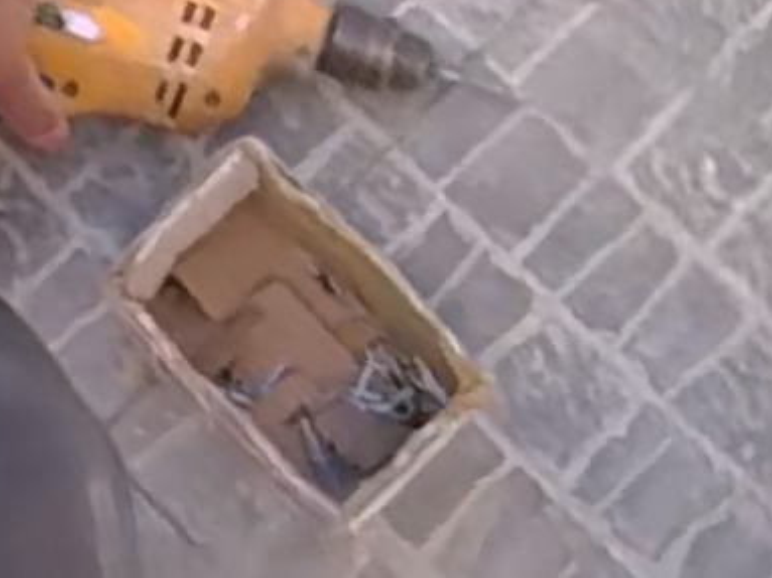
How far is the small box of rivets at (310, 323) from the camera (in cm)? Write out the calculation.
Endpoints: (164, 212), (426, 463)
Physical size ~ 14.4 cm
Size in the image = sqrt((426 - 164)**2 + (463 - 212)**2) = 363 px
Focal length ~ 1550 px
Distance = focal length * physical size / size in the image = 1550 * 14.4 / 363 = 61.5 cm
